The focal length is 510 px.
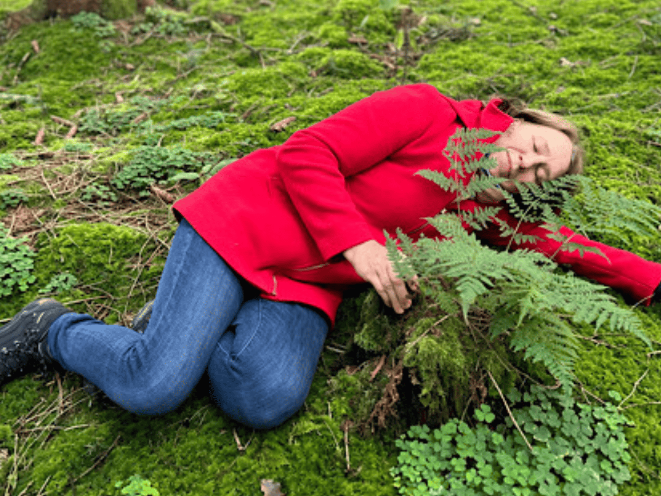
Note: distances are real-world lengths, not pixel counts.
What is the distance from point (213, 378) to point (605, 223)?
1.96 metres

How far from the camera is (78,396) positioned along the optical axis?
104 inches

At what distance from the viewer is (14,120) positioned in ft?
15.6

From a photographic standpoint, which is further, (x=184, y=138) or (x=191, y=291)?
(x=184, y=138)

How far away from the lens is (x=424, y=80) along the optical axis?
4.86m

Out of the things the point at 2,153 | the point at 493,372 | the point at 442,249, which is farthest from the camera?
the point at 2,153

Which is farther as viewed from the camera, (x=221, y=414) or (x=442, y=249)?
(x=221, y=414)

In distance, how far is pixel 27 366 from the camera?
2.70 meters

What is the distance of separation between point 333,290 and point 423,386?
0.85m

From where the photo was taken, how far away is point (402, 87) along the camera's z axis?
2816 mm

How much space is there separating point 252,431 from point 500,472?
112 centimetres

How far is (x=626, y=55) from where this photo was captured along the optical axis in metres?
5.03

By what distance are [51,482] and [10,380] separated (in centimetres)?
69

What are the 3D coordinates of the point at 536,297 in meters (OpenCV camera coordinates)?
(0.78, 0.19, 1.90)

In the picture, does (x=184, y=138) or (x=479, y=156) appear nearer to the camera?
(x=479, y=156)

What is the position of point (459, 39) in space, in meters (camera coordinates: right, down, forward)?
(1.44, -2.31, 5.60)

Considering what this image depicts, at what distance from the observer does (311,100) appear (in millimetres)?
4563

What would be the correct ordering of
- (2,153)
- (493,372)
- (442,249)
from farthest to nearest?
(2,153), (493,372), (442,249)

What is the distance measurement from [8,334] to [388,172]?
2.09m

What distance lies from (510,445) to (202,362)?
4.74 feet

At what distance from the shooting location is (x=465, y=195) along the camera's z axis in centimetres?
234

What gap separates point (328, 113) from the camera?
4.34m

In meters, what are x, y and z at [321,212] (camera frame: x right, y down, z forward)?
(-0.04, -0.17, 2.46)
